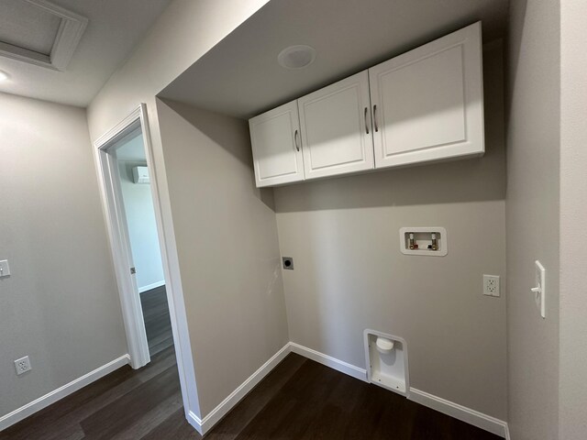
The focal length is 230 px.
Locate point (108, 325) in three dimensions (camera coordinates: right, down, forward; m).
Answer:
(-1.75, 1.00, 2.21)

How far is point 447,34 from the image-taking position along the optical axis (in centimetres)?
111

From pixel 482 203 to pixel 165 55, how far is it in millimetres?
1890

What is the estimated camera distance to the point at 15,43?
51.5 inches

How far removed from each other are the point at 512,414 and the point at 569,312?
1.17 m

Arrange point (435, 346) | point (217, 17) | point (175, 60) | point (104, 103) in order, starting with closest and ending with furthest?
point (217, 17)
point (175, 60)
point (435, 346)
point (104, 103)

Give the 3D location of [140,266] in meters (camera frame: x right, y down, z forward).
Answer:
(-2.86, 0.87, 4.39)

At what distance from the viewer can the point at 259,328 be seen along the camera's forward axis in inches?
78.1

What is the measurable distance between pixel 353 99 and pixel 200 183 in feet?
3.62

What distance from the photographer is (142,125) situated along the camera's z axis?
1.45 m

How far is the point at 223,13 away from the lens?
1.00 metres

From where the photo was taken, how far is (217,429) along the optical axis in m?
1.56

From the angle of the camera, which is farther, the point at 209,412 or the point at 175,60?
the point at 209,412

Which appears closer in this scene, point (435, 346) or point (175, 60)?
point (175, 60)

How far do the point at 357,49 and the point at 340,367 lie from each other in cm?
224

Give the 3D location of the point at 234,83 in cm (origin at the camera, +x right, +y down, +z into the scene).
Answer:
(-35, -80, 137)

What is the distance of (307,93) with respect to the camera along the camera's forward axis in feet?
5.24

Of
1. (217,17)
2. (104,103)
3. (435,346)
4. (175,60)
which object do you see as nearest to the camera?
(217,17)

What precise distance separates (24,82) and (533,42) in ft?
8.97

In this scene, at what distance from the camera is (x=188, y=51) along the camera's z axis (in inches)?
45.4

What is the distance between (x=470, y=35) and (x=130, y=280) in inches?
115

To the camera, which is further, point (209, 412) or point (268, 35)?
point (209, 412)

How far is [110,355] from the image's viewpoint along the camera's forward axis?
2.23 metres
